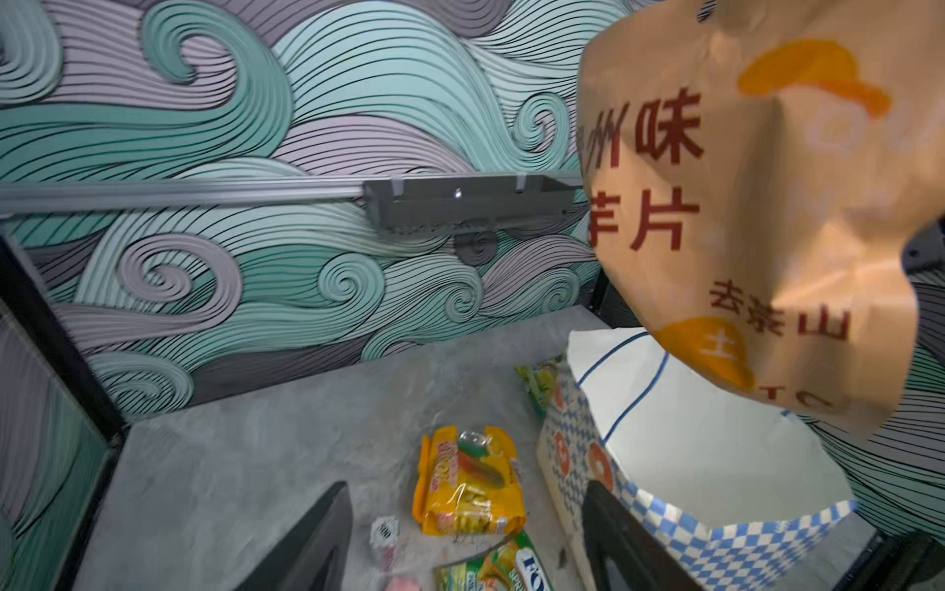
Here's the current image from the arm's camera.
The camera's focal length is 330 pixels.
how far do I still have to push forward to be even with the paper bag at <763, 121>
In centimeters, please.
Answer: 6
In this picture, the paper bag at <763, 121> is left of the gripper or right?
Answer: right
Robot, how far up or down in your own frame do you need to shift to line up with the paper bag at <763, 121>? In centimeters, please.
Answer: 9 up
How far away along the pointing direction is the orange-yellow packet at <467, 495> from the gripper fingertips? In centimeters, please.
Answer: 25
